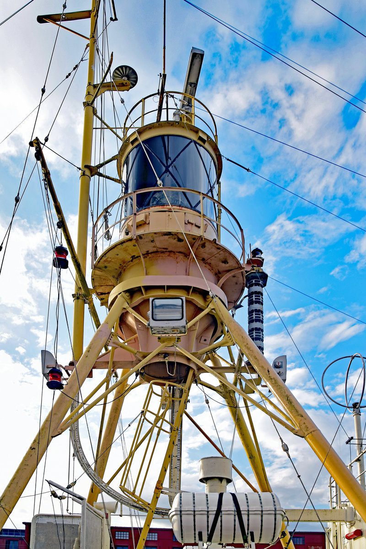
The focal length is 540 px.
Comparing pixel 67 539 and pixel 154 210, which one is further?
pixel 154 210

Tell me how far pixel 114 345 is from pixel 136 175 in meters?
4.30

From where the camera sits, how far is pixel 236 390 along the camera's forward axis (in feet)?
32.5

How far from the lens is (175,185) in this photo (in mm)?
12609

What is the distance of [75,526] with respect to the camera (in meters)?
9.59

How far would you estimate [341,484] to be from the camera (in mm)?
8109

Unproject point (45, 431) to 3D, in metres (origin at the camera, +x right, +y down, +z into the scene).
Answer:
(-2.29, 2.60, 9.04)

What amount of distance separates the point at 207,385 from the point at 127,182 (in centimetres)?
526

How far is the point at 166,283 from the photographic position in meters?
11.2

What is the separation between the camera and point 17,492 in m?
8.46

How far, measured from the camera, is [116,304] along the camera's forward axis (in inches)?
446

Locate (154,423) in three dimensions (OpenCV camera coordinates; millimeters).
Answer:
(-629, 3339, 12156)

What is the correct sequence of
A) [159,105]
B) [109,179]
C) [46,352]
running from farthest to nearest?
[109,179] → [159,105] → [46,352]

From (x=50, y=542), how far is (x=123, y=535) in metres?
15.6

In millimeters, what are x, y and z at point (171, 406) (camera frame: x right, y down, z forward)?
(-276, 3119, 12852)

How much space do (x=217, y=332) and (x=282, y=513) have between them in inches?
221

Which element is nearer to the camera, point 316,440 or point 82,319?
point 316,440

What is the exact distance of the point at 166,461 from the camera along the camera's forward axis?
38.3ft

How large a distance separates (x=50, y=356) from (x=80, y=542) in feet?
12.7

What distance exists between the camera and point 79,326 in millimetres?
12992

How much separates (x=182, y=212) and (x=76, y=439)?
17.1 ft

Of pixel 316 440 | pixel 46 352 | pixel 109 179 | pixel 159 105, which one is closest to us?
pixel 316 440

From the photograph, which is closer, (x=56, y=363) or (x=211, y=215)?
(x=56, y=363)
